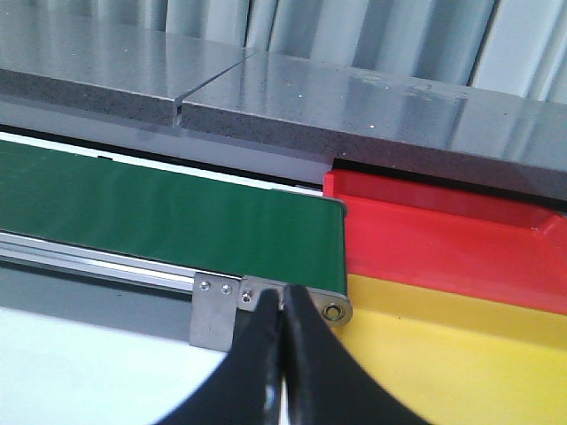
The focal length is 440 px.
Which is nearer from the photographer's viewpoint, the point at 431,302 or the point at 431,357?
the point at 431,357

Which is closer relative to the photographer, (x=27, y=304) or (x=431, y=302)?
(x=27, y=304)

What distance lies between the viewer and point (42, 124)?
635mm

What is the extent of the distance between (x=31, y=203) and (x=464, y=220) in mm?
517

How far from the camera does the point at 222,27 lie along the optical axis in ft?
3.976

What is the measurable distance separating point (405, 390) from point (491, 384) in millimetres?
74

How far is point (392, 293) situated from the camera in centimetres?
39.7

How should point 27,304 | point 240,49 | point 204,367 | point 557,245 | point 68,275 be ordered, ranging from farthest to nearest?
point 240,49 → point 557,245 → point 68,275 → point 27,304 → point 204,367

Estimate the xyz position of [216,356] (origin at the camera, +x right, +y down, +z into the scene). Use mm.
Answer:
(-49, 117, 333)

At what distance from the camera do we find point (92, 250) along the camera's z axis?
313 mm

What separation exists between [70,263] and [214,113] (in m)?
0.321

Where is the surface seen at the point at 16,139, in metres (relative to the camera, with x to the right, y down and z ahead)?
(-0.378, -0.090, 0.629)

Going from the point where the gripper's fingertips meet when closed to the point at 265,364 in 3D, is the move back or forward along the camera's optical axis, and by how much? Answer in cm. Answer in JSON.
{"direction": "back", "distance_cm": 3.9}

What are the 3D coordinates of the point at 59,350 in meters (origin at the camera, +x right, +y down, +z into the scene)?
(-0.159, 0.106, 0.316)

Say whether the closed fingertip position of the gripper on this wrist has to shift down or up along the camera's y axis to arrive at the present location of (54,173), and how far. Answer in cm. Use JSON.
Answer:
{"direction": "up", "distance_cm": 5.8}

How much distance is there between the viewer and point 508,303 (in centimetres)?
39.0

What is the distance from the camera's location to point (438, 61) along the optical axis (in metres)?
1.205

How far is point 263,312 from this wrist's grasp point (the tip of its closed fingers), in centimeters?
2.2

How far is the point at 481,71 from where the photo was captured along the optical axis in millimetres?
1152

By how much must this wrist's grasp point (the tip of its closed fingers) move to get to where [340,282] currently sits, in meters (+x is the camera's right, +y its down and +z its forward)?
(0.041, 0.027, 0.204)

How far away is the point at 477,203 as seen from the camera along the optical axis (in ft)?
1.966

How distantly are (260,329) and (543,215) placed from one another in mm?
622

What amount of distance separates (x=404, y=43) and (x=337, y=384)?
1278 mm

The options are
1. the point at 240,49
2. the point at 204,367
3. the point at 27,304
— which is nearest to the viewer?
the point at 204,367

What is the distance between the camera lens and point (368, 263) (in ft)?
1.550

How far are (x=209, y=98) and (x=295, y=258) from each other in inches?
14.29

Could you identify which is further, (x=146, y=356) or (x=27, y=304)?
(x=27, y=304)
